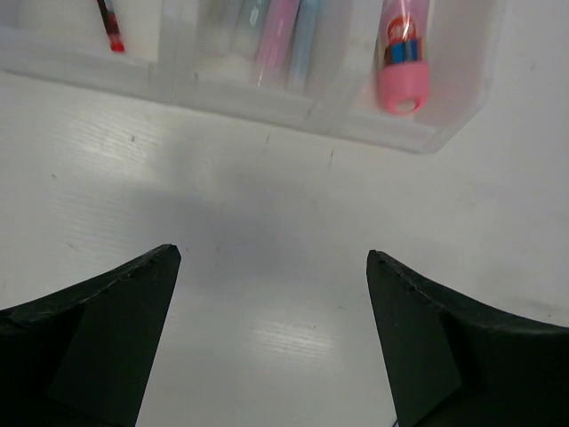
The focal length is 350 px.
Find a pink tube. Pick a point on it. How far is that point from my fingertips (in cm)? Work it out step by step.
Where the fingertips would meet: pixel (270, 255), depth ~ 14.9 cm
Pink tube: pixel (404, 84), depth ~ 30.2 cm
Forward = object depth - fingertip depth = 30.2 - 14.9 = 15.3 cm
Right of the fingertips ~ 11.0 cm
Down from the fingertips ~ -13.1 cm
Total distance = sqrt(forward**2 + right**2 + down**2) = sqrt(15.3**2 + 11.0**2 + (-13.1)**2) = 22.9 cm
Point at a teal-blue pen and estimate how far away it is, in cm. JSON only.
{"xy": [297, 68], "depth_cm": 29.3}
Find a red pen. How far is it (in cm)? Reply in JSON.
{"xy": [113, 24], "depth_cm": 25.8}
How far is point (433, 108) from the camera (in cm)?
32.4
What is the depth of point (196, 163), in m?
0.30
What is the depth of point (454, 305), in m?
0.09
